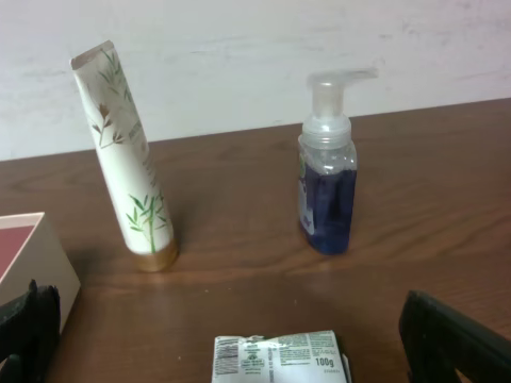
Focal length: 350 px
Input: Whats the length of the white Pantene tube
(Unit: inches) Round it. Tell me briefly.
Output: Approximately 8 in.
